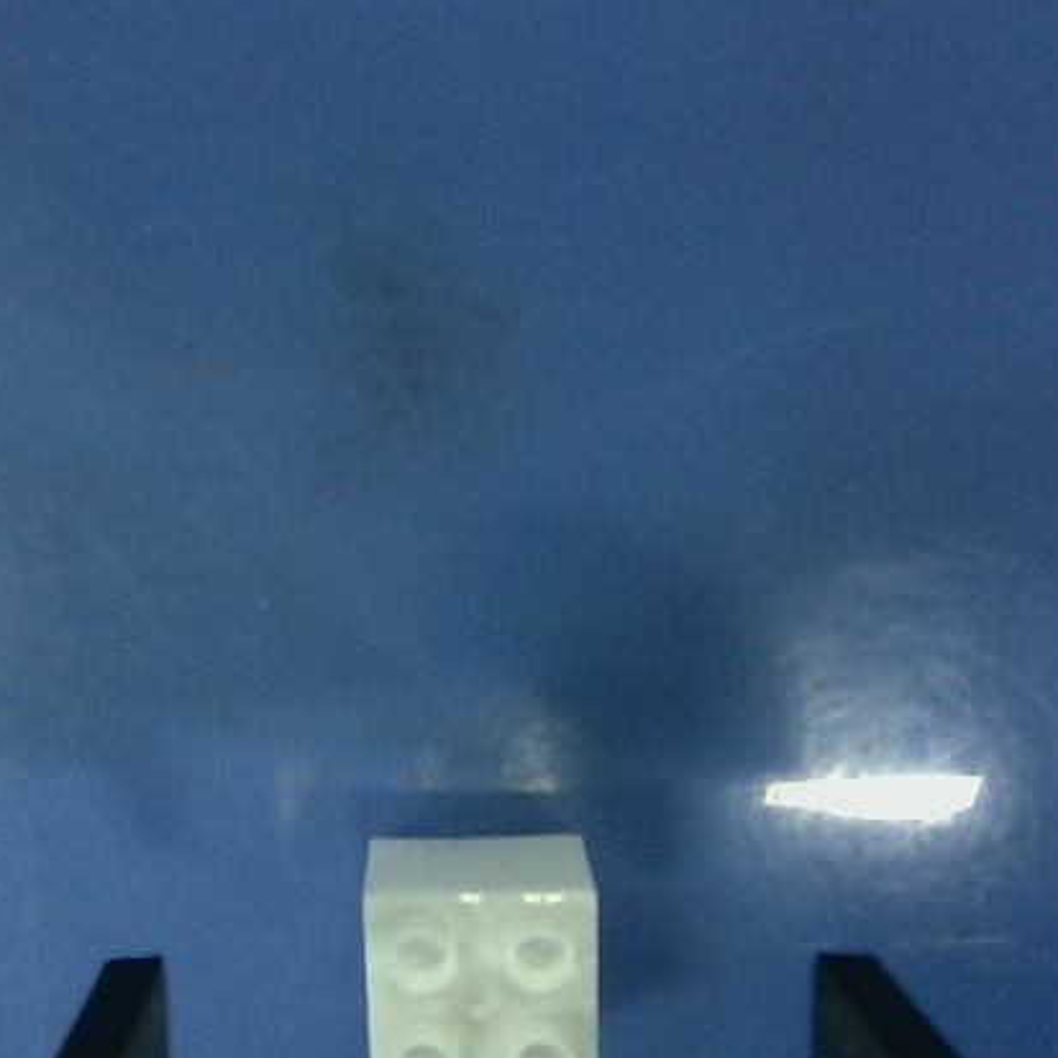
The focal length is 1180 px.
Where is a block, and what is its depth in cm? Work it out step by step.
Pixel: (480, 926)
Edges: (367, 970), (595, 967)
Size in the image = √((595 - 367)² + (970 - 967)²) = 228 px
Actual size ≈ 3.3 cm
Depth = focal length × actual size / size in the image = 1180 × 3.3 / 228 = 17.1 cm
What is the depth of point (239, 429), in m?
0.18
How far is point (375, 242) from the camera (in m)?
0.17
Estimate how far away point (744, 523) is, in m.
0.18
